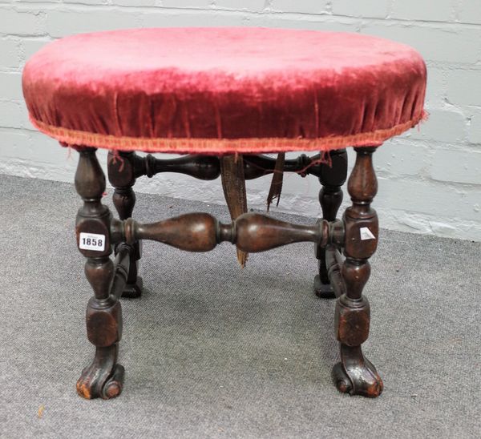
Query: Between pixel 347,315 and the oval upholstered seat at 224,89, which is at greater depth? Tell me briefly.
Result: pixel 347,315
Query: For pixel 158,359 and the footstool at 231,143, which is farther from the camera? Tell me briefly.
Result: Pixel 158,359, by depth.
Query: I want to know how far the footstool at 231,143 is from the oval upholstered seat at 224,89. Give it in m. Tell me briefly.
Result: Estimated: 0.08 m.
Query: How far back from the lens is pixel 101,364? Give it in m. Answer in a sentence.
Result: Pixel 101,364 sits about 1.54 m away.
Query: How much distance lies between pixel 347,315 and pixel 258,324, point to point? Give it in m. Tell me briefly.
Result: About 0.30 m.
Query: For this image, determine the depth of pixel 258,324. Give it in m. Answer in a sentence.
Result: It's 1.76 m away.
